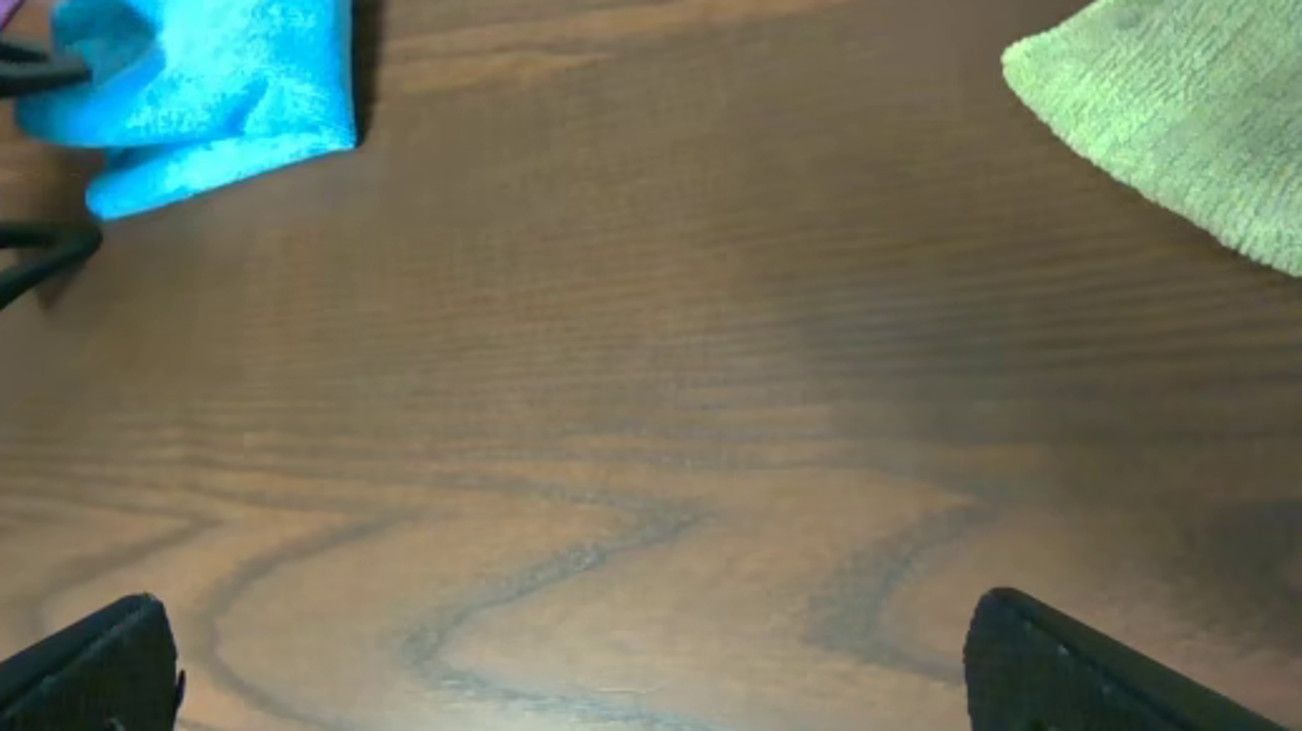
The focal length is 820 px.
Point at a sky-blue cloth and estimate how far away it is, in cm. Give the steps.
Location: (204, 31)
Edges: (17, 118), (349, 15)
Size in pixels = √((349 - 17)² + (118 - 15)²) = 348 px
Physical size ≈ 15.3 cm
Distance = focal length · physical size / size in pixels = 820 · 15.3 / 348 = 36.1 cm
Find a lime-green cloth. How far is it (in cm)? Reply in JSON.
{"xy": [1195, 84], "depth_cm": 22.2}
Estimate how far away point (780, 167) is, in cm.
28.3
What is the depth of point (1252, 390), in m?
0.216
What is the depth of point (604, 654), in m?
0.257
